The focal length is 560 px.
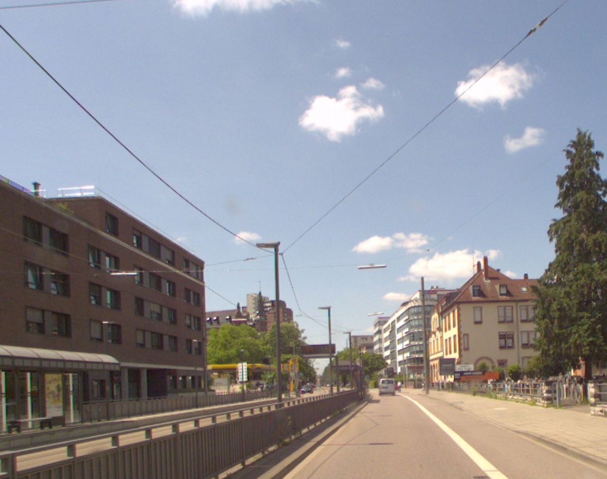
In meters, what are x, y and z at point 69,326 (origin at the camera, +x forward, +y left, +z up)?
(43.43, 16.63, -6.51)

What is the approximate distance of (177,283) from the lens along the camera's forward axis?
64772mm

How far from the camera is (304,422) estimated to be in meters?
15.3

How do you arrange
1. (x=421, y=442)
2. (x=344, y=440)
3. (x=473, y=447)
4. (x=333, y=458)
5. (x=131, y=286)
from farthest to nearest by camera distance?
(x=131, y=286) → (x=344, y=440) → (x=421, y=442) → (x=473, y=447) → (x=333, y=458)

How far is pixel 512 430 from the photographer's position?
14.8 m

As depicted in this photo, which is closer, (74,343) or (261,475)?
(261,475)

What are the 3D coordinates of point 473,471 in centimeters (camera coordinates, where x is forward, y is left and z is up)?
(813, -271, -359)

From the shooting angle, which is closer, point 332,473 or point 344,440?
point 332,473

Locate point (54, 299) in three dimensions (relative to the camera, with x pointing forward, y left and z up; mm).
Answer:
(42246, 16908, -4423)

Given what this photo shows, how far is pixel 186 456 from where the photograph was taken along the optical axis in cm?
681

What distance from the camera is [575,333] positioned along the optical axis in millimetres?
28625

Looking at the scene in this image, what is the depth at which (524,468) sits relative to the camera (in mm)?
8228

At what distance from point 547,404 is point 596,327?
9726 millimetres

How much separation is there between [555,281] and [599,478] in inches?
1095

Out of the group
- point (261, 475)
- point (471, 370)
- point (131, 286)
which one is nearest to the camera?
point (261, 475)

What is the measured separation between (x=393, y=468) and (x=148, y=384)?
178 feet

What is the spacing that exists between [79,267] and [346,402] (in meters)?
26.1

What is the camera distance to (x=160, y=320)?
5987 cm

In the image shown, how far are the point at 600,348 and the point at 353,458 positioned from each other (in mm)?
23741

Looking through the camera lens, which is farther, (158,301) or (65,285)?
(158,301)

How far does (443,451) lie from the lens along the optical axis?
429 inches

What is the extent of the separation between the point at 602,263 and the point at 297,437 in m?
26.7

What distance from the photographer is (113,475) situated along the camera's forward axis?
504cm
